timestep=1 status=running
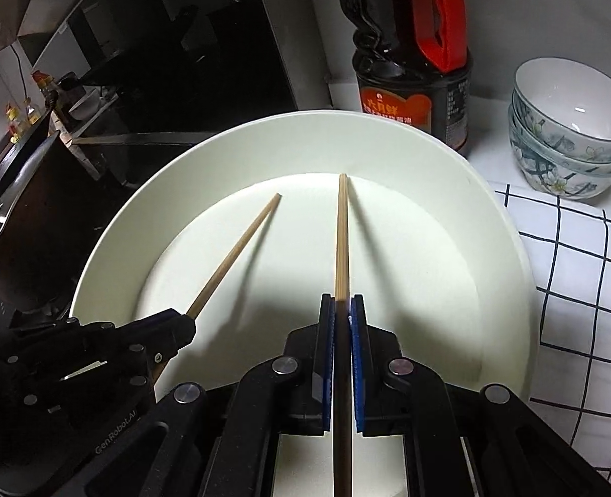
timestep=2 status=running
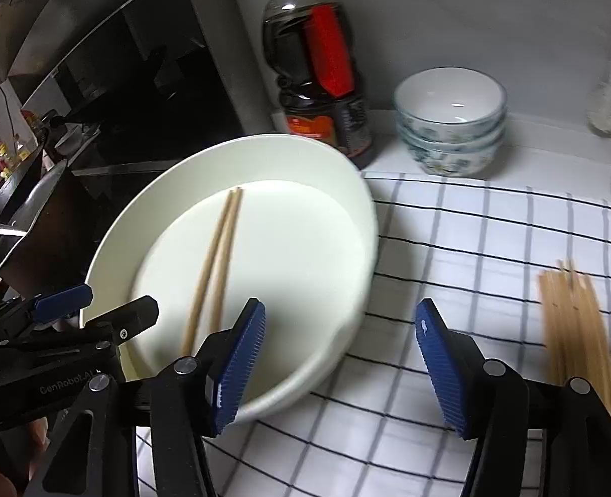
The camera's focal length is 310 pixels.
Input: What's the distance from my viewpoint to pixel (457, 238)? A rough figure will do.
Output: 26 centimetres
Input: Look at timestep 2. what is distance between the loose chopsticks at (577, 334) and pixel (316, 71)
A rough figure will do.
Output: 35 centimetres
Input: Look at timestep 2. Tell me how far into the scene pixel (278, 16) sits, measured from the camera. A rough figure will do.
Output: 24 centimetres
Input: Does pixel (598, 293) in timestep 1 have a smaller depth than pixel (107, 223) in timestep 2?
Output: Yes
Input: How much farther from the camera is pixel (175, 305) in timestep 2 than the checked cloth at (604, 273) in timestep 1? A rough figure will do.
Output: 13 centimetres
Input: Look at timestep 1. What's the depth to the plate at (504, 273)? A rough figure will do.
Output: 13 centimetres
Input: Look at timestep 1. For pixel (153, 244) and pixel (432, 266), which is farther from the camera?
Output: Pixel (153, 244)
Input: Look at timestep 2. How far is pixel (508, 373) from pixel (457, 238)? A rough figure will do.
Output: 22 centimetres
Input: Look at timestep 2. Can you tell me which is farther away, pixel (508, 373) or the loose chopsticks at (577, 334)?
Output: The loose chopsticks at (577, 334)
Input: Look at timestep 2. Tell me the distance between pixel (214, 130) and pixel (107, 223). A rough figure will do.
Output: 21 centimetres
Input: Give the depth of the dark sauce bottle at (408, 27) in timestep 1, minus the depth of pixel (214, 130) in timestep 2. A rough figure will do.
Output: -24 centimetres
